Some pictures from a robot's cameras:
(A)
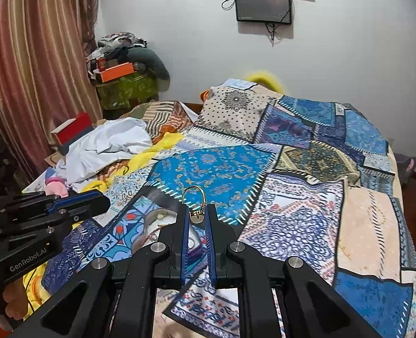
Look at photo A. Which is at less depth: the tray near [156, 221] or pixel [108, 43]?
The tray near [156, 221]
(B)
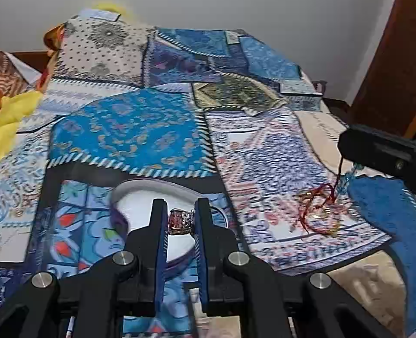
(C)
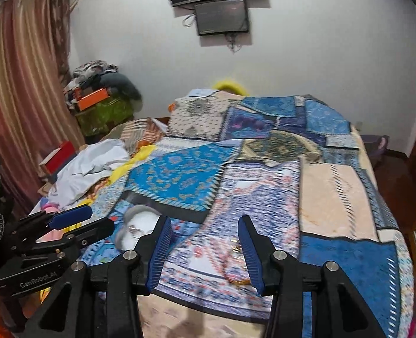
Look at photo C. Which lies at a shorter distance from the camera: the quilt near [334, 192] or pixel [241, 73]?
The quilt near [334, 192]
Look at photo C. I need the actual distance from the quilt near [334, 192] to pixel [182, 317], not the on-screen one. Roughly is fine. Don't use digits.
Thirteen inches
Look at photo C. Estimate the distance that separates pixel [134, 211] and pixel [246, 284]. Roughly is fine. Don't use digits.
Nine inches
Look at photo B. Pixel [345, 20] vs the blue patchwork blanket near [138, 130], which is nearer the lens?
The blue patchwork blanket near [138, 130]
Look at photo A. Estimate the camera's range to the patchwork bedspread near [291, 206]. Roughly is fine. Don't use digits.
Eleven inches
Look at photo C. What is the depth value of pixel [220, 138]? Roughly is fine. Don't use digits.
Twenty-five inches
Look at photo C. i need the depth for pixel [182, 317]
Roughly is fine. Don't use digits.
Six inches
